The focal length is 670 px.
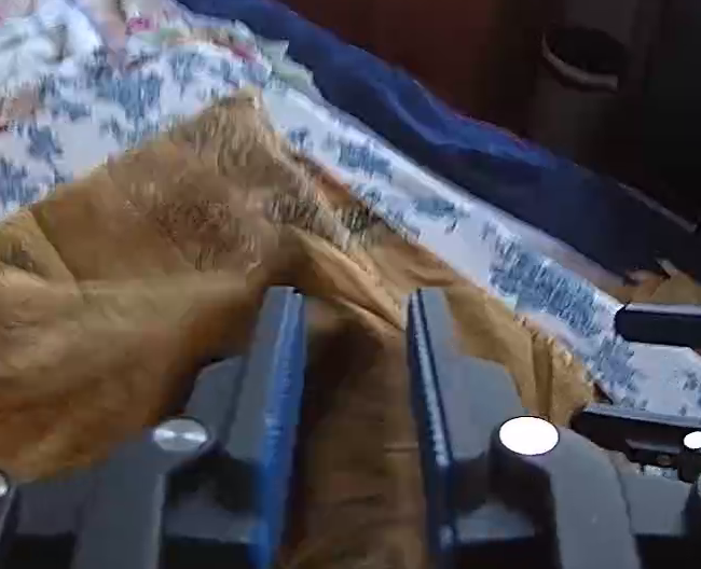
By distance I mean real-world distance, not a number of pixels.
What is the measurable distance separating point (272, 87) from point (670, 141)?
1.816 ft

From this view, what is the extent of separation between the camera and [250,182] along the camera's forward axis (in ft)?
1.136

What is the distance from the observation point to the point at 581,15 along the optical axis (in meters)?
1.539

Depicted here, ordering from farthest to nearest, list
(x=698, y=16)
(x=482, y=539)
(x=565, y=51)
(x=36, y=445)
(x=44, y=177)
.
(x=565, y=51) > (x=698, y=16) > (x=44, y=177) > (x=36, y=445) > (x=482, y=539)

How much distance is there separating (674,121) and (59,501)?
81.0 centimetres

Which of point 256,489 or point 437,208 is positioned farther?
point 437,208

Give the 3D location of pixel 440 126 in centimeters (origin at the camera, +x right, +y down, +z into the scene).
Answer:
(11.8, -20.5, 84.4)

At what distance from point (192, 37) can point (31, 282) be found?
78.6 cm

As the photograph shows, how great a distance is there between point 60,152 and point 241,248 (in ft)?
0.527

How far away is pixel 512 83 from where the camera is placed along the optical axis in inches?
60.17

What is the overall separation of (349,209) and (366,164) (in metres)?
0.045

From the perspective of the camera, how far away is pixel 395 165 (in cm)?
41.1

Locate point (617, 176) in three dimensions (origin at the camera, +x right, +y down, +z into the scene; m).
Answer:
(0.375, -0.141, 0.871)

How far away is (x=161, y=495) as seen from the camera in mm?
74

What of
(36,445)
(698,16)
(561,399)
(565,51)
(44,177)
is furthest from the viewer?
(565,51)

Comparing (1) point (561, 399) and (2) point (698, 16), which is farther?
(2) point (698, 16)

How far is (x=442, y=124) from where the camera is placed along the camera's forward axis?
848 mm

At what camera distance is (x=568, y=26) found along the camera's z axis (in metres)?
1.539

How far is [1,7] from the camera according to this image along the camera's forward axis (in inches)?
38.86

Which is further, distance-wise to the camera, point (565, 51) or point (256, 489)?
point (565, 51)

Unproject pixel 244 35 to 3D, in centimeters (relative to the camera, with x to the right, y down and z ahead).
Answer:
(-16.9, -38.5, 97.4)

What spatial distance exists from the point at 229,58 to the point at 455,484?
0.444 metres

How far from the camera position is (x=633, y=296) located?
673 mm
